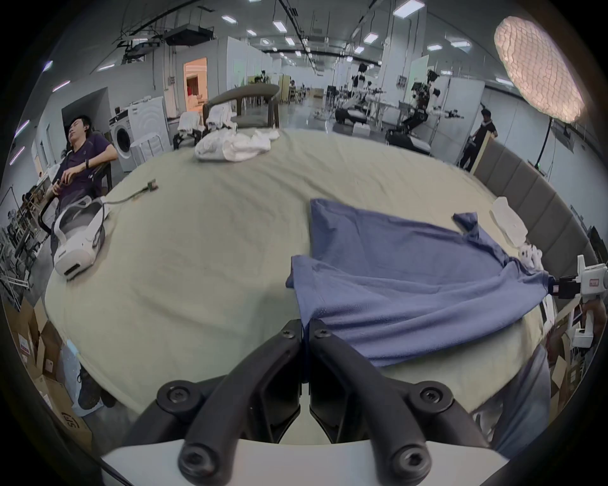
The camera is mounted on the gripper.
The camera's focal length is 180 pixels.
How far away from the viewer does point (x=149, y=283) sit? 21.6 cm.
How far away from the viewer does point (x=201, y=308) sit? 20.8 cm.
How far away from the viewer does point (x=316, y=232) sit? 31.9 cm.
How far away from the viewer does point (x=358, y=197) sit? 41.8 cm.
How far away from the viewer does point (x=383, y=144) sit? 84.8 cm.
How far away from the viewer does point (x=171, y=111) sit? 409.6 cm.
